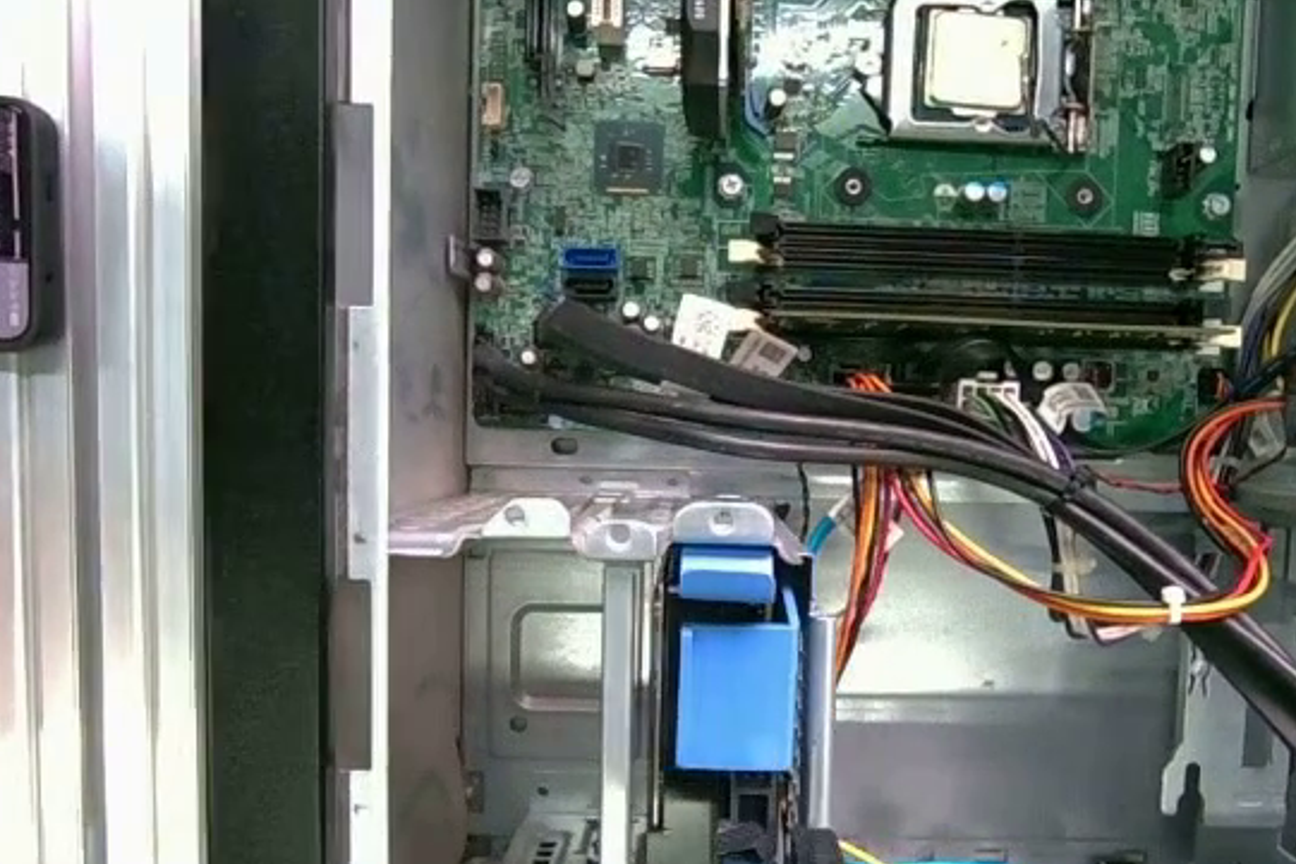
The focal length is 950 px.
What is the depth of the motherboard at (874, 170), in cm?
30.6
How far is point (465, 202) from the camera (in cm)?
29.5
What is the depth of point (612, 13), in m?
0.282
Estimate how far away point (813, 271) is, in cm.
29.5
